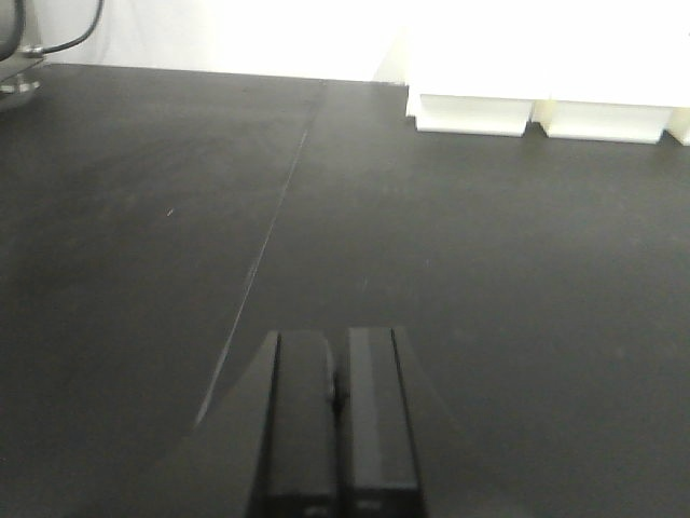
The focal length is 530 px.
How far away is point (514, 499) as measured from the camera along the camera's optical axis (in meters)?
0.246

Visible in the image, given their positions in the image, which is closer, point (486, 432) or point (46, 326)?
point (486, 432)

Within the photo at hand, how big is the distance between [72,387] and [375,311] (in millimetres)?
190

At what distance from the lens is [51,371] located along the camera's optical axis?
1.014 ft

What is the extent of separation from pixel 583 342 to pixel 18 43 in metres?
0.782

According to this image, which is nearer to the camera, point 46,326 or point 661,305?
point 46,326

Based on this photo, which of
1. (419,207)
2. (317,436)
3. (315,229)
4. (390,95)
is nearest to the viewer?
(317,436)

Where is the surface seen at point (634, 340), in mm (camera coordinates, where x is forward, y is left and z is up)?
(349, -196, -68)

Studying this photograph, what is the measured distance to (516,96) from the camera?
60.3cm

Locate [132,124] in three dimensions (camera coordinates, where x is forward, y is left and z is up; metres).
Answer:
(0.643, 0.242, 0.134)

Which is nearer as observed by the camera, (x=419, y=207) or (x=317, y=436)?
(x=317, y=436)

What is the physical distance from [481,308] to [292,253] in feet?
0.490

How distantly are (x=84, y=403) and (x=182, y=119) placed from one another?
17.65 inches

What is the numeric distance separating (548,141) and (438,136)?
13.0 centimetres

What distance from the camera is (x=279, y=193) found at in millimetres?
507

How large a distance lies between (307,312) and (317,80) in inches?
21.40

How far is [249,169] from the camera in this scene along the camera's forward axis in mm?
550

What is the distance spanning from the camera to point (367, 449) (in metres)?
0.078

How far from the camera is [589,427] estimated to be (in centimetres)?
28.8

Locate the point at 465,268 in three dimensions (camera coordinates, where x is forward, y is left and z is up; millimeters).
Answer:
(411, -102, -25)

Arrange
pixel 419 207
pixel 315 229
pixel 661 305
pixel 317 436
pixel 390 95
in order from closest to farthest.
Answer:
pixel 317 436, pixel 661 305, pixel 315 229, pixel 419 207, pixel 390 95

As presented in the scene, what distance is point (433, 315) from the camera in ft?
1.187

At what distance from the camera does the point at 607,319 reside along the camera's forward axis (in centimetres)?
36.5
